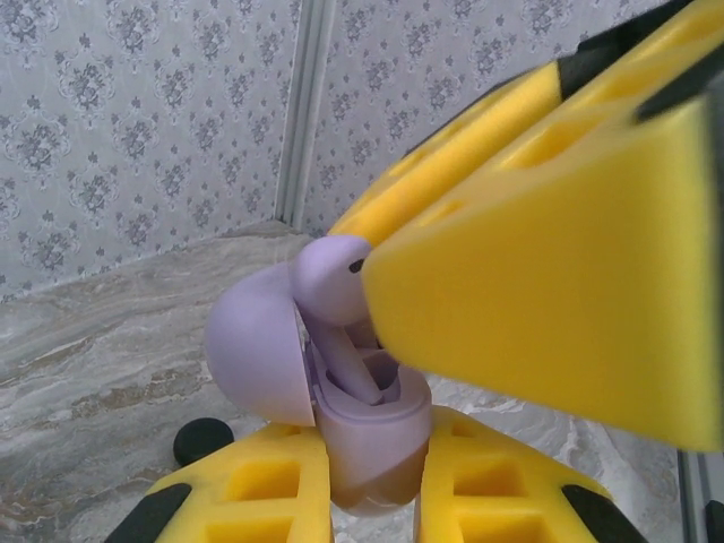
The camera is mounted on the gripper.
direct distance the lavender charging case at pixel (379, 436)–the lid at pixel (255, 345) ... 0.024 m.
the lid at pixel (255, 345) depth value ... 0.069 m.
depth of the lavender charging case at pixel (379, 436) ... 0.070 m.
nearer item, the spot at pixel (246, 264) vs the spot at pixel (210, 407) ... The spot at pixel (210, 407).
